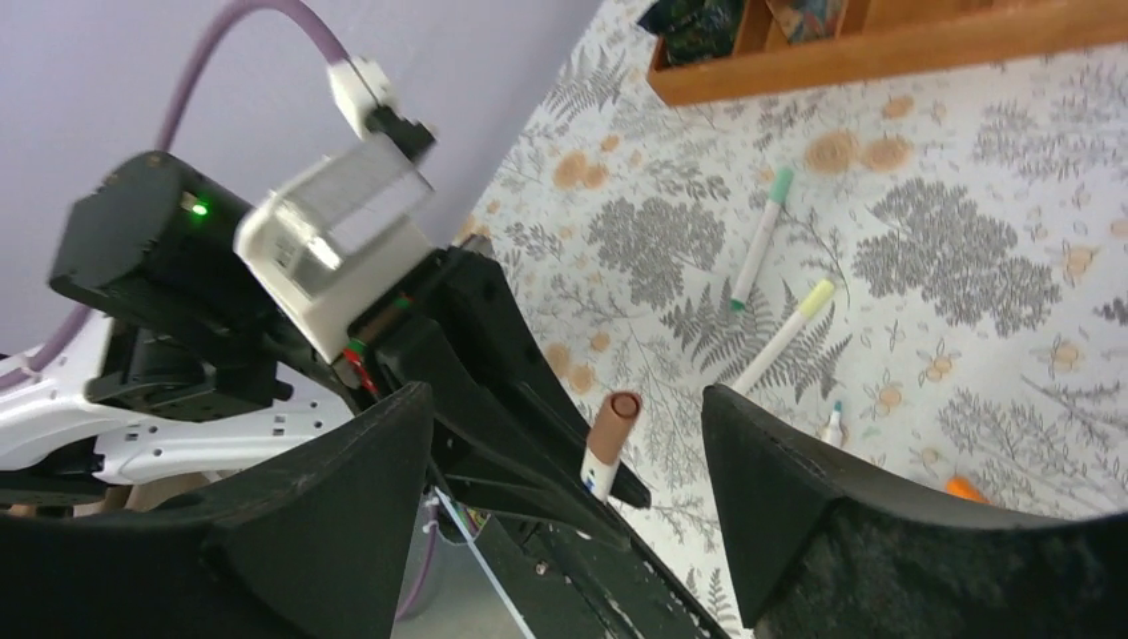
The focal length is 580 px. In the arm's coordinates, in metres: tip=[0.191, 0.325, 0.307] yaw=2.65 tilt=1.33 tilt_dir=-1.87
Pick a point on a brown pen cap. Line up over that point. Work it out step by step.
Brown pen cap: at (620, 409)
Spot straight below the gripper: (861, 492)
Offset right in the image ~ -0.010 m
Offset up in the image ~ 0.005 m
Image right, in the arm's axes = (cos(yaw), sin(yaw)) = (cos(2.65), sin(2.65)) = (-0.882, 0.472)
Image up, in the arm's axes = (-sin(yaw), cos(yaw)) = (-0.472, -0.882)
Move = offset right * image right + offset up * image up = -0.010 * (-0.882, 0.472) + 0.005 * (-0.472, -0.882) = (0.006, -0.009) m
New position = tip + move = (0.191, 0.325) + (0.006, -0.009) = (0.197, 0.316) m
Length of the move = sqrt(0.006**2 + (-0.009)**2) = 0.011 m
Lined up already (within 0.02 m)? 0.011 < 0.02, so yes
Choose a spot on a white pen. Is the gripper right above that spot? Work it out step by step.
White pen: at (781, 185)
Spot straight below the gripper: (861, 492)
Offset right in the image ~ -0.019 m
Offset up in the image ~ 0.241 m
Image right, in the arm's axes = (cos(yaw), sin(yaw)) = (cos(2.65), sin(2.65)) = (-0.882, 0.472)
Image up, in the arm's axes = (-sin(yaw), cos(yaw)) = (-0.472, -0.882)
Move = offset right * image right + offset up * image up = -0.019 * (-0.882, 0.472) + 0.241 * (-0.472, -0.882) = (-0.097, -0.222) m
New position = tip + move = (0.191, 0.325) + (-0.097, -0.222) = (0.094, 0.103) m
Length of the move = sqrt((-0.097)**2 + (-0.222)**2) = 0.242 m
Lined up (within 0.02 m)? 0.242 >= 0.02, so no
